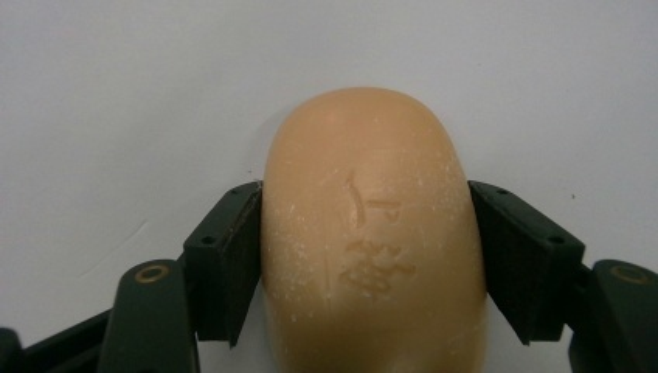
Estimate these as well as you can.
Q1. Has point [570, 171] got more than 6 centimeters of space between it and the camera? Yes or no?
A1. yes

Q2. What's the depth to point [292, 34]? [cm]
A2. Close to 12.8 centimeters.

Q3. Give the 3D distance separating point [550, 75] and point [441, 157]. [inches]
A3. Somewhere around 3.0 inches.

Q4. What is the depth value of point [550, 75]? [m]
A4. I'd estimate 0.122 meters.

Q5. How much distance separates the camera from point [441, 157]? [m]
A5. Estimated at 0.081 meters.

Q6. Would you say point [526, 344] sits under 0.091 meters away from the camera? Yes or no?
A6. yes

